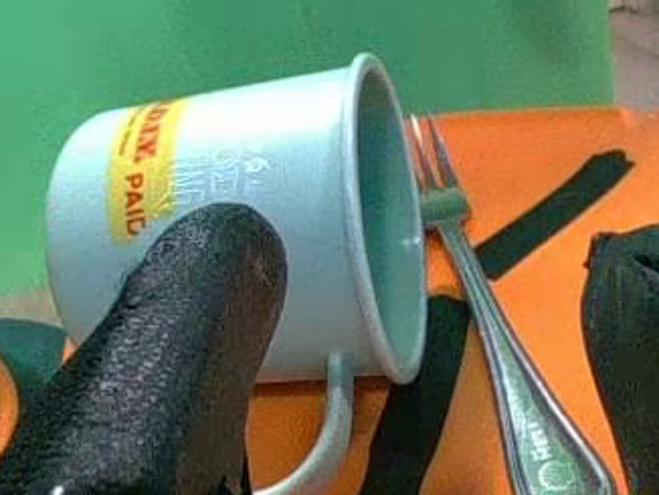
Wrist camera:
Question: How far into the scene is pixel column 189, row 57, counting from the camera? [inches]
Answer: 15.5 in

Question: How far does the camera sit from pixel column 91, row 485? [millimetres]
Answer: 59 mm

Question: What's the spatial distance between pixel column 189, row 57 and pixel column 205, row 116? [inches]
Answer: 7.9 in

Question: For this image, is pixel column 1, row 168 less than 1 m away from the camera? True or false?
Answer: true

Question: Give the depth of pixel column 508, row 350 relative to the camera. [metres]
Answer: 0.213 m

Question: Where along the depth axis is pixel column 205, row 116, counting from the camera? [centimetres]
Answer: 20.4 cm

